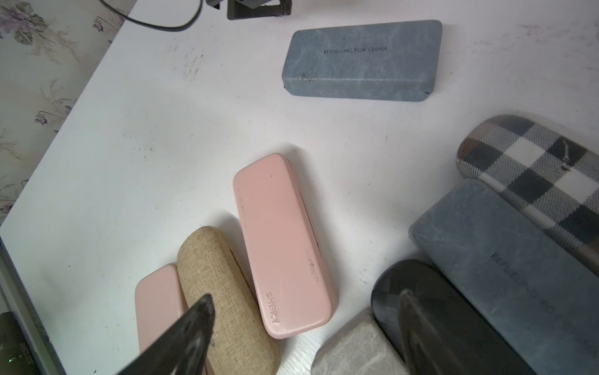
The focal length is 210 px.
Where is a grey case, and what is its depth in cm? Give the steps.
Pixel: (367, 61)
Opposite edges: (287, 53), (437, 61)
Size in pixels = sqrt((437 - 287)**2 + (61 - 53)**2) = 150 px
Actual size ~ 15.5 cm
Depth = focal length * actual size / size in pixels = 210 * 15.5 / 150 = 21.7 cm
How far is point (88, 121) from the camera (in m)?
0.42
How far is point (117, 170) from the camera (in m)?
0.35
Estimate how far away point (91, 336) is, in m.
0.29
